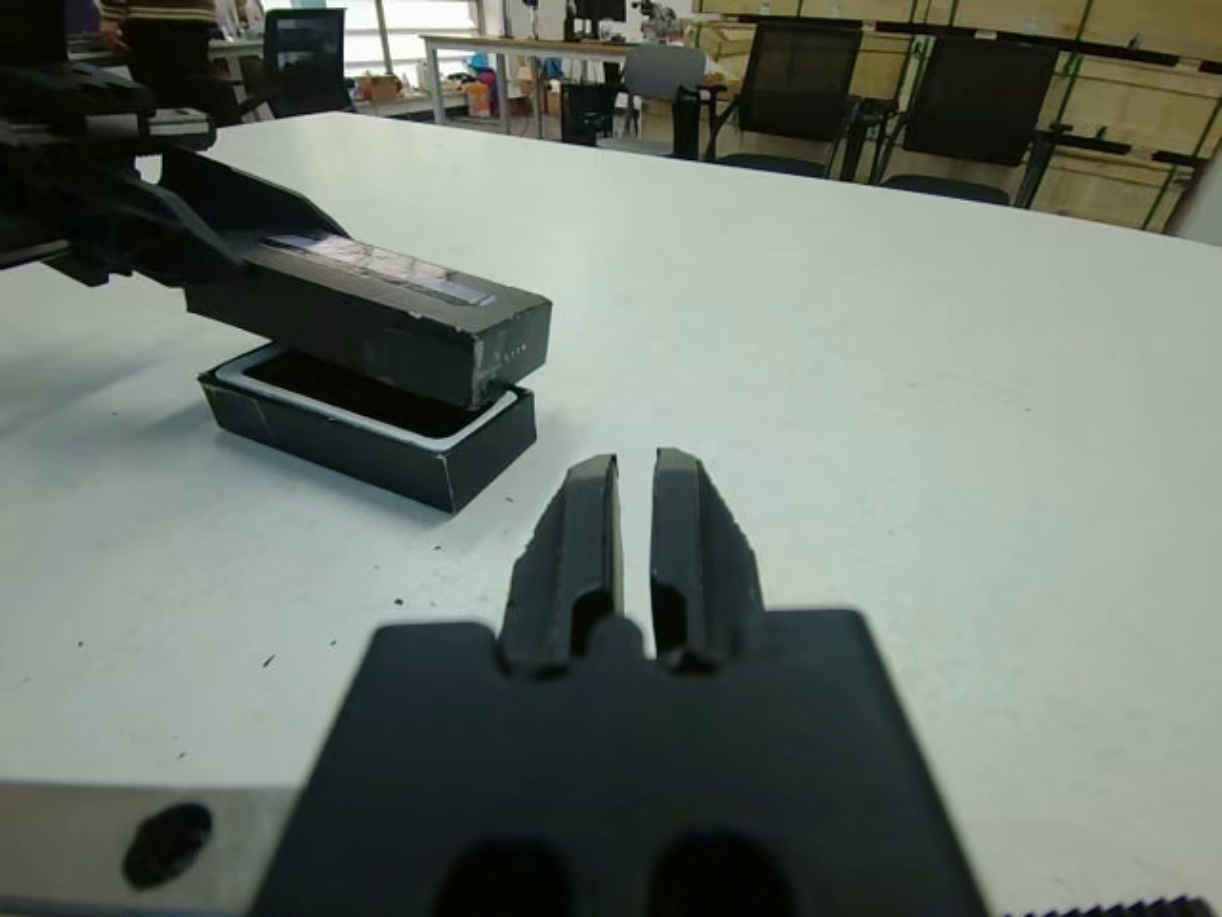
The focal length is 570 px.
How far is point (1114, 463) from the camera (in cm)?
21.2
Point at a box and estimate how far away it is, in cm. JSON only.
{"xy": [426, 449], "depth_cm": 16.5}
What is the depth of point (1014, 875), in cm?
10.7
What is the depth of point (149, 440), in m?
0.198
